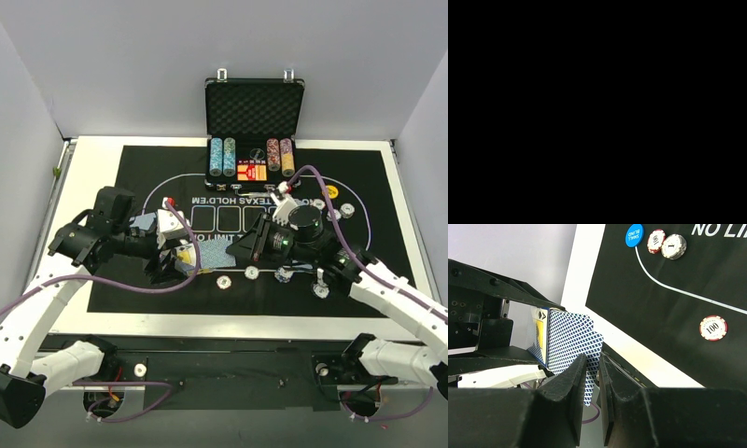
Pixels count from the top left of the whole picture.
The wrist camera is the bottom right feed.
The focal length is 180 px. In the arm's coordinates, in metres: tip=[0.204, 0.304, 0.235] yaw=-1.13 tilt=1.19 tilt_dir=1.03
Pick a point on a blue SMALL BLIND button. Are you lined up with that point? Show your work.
Blue SMALL BLIND button: pixel (634, 235)
Where the gripper would land if lowered straight down: (714, 348)
Offset right in the picture: about -0.156 m
Offset up in the picture: about 0.246 m
Picture right, in the arm's axes = (cos(yaw), sin(yaw)) = (cos(-1.13), sin(-1.13)) = (0.427, -0.904)
Picture up, in the arm's axes = (-sin(yaw), cos(yaw)) = (0.904, 0.427)
Move = offset right * picture right + offset up * picture up = -0.156 * (0.427, -0.904) + 0.246 * (0.904, 0.427) = (0.156, 0.246) m
New position = tip + move = (0.204, 0.304) + (0.156, 0.246) = (0.360, 0.550) m
Length of the move = sqrt(0.156^2 + 0.246^2) = 0.291 m
Lined up (within 0.02 m)? 0.291 >= 0.02, so no
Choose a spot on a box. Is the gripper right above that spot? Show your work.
Box: pixel (539, 336)
Where the gripper would land if lowered straight down: (714, 348)
Offset right in the picture: about -0.092 m
Offset up in the picture: about 0.017 m
Picture right, in the arm's axes = (cos(yaw), sin(yaw)) = (cos(-1.13), sin(-1.13)) = (0.427, -0.904)
Picture up, in the arm's axes = (-sin(yaw), cos(yaw)) = (0.904, 0.427)
Move = offset right * picture right + offset up * picture up = -0.092 * (0.427, -0.904) + 0.017 * (0.904, 0.427) = (-0.024, 0.090) m
New position = tip + move = (0.204, 0.304) + (-0.024, 0.090) = (0.180, 0.394) m
Length of the move = sqrt((-0.024)^2 + 0.090^2) = 0.093 m
Lined up (within 0.02 m)? 0.093 >= 0.02, so no
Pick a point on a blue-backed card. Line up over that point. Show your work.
Blue-backed card: pixel (574, 341)
Where the gripper would land if lowered straight down: (714, 348)
Offset right in the picture: about -0.016 m
Offset up in the picture: about 0.013 m
Picture right, in the arm's axes = (cos(yaw), sin(yaw)) = (cos(-1.13), sin(-1.13)) = (0.427, -0.904)
Picture up, in the arm's axes = (-sin(yaw), cos(yaw)) = (0.904, 0.427)
Move = offset right * picture right + offset up * picture up = -0.016 * (0.427, -0.904) + 0.013 * (0.904, 0.427) = (0.005, 0.020) m
New position = tip + move = (0.204, 0.304) + (0.005, 0.020) = (0.209, 0.324) m
Length of the move = sqrt(0.005^2 + 0.020^2) = 0.021 m
Lined up already (within 0.02 m)? 0.021 >= 0.02, so no
